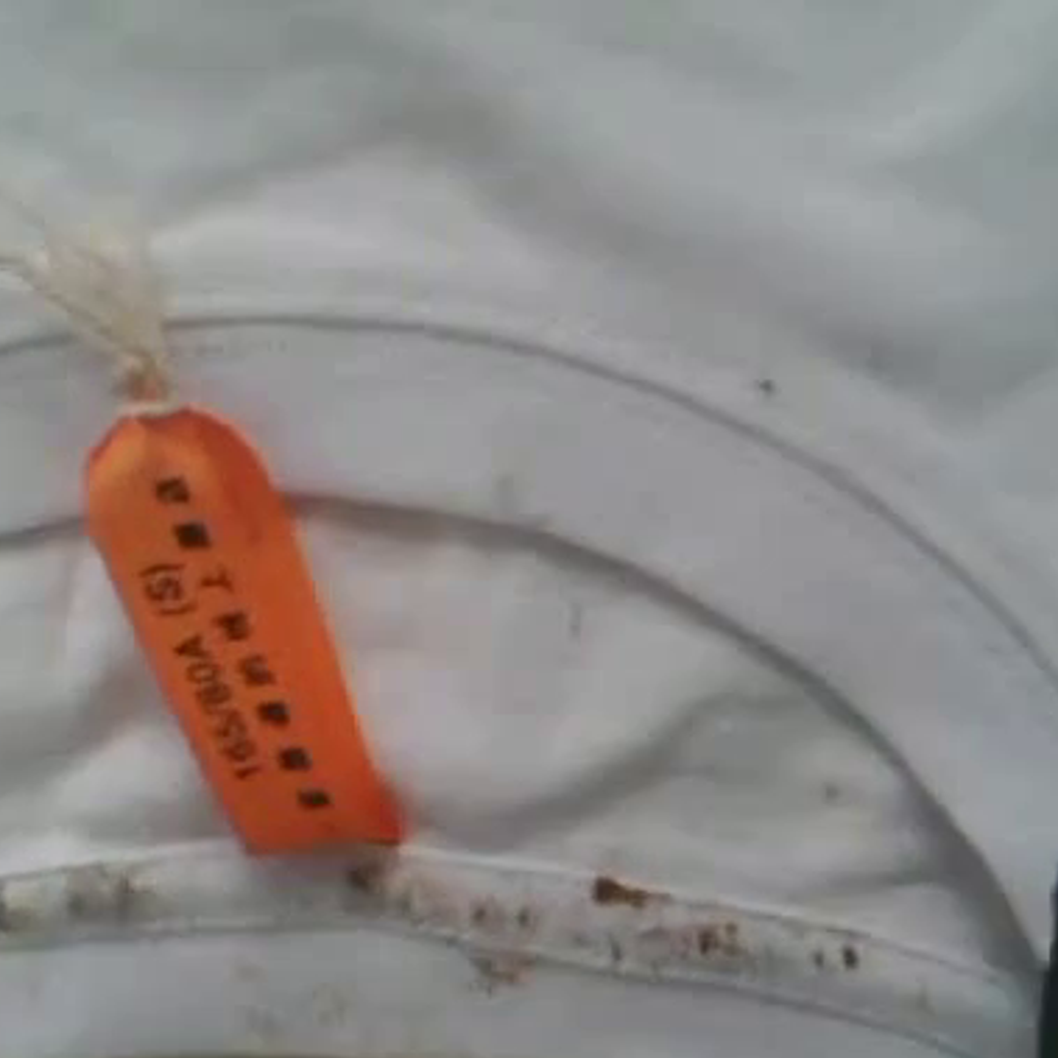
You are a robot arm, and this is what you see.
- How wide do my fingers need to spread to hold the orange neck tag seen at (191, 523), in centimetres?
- 1.8 cm.
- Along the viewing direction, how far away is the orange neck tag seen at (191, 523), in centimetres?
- 13.5 cm.
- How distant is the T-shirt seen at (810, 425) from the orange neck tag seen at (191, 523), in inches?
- 2.5 in.
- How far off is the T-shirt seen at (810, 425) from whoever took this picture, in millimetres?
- 138 mm.
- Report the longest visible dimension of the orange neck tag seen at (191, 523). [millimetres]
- 47 mm.
